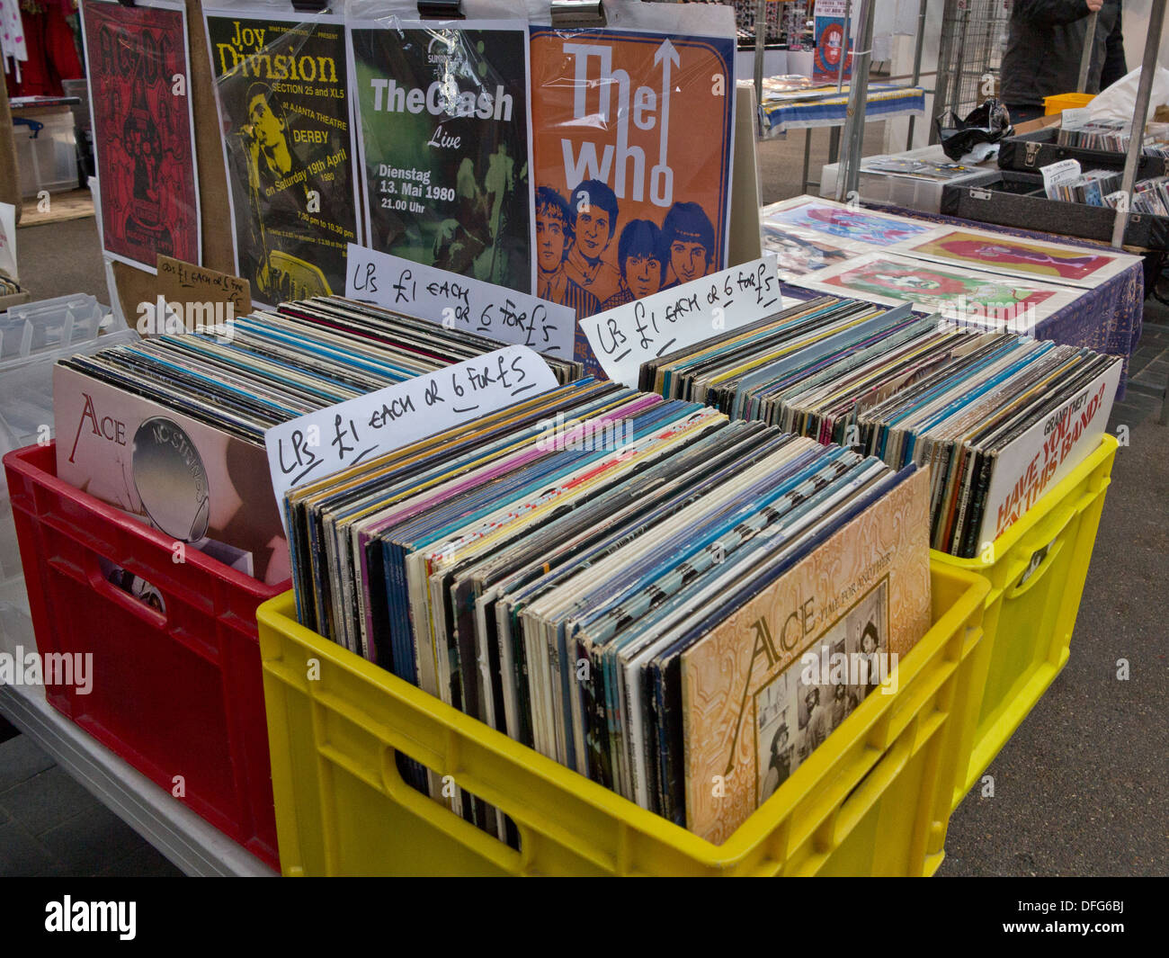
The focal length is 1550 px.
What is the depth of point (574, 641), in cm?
119.6
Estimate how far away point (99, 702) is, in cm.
157.0
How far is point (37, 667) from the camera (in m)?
1.630
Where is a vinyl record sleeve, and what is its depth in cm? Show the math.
Position in the image: (787, 635)
Edge pixels: (689, 825), (927, 478)
Size in the image = √((927 - 689)² + (825 - 478)²) = 421 px
Real size ≈ 33.7 cm
Depth = focal length × real size / size in the image = 1550 × 33.7 / 421 = 124.1 cm
